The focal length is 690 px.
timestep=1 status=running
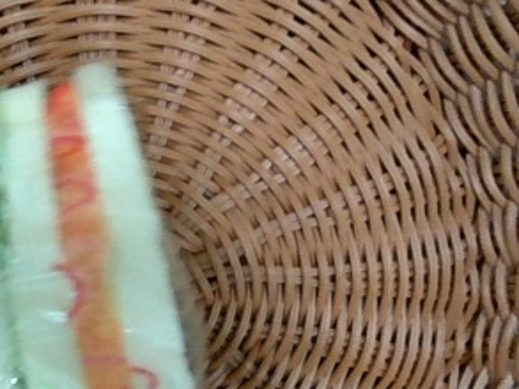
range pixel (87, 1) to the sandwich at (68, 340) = 10 cm
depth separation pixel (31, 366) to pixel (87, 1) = 6 cm
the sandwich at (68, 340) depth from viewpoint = 14 cm
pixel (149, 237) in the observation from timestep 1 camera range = 15 cm
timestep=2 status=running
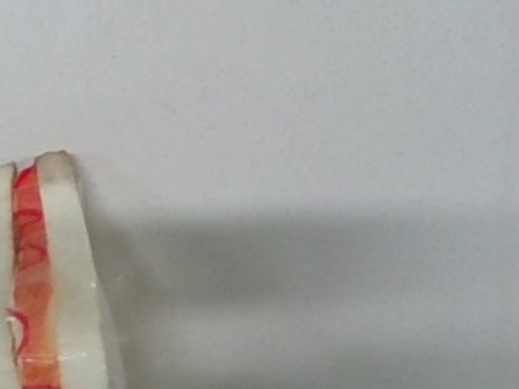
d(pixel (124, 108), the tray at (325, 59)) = 7 cm
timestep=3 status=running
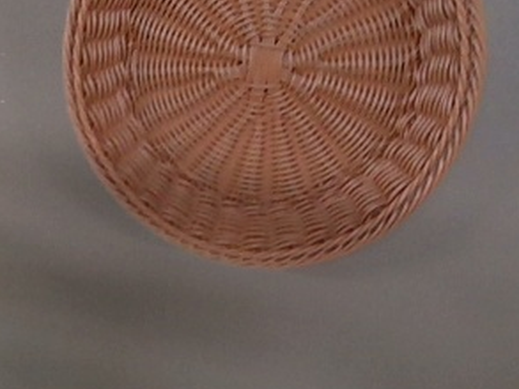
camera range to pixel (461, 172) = 55 cm
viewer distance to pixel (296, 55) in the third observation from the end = 20 cm
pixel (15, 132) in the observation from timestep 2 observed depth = 22 cm
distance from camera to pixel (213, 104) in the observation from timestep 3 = 54 cm
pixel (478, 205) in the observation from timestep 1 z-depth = 22 cm
